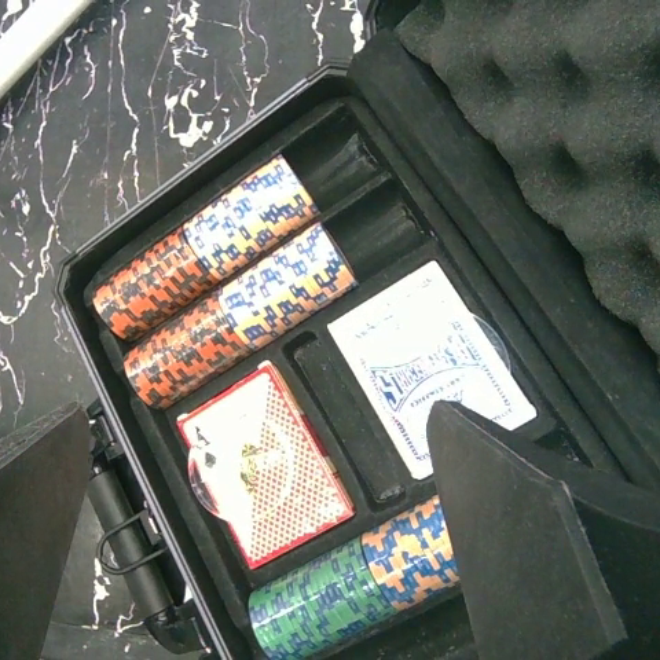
So is the black case located at [608, 422] left of the fingers, or right of them?
Options: left | right
right

I need the approach-axis distance from the fingertips to the black case located at [608, 422].
Options: 4.5 centimeters | 1.3 centimeters | 2.4 centimeters
4.5 centimeters

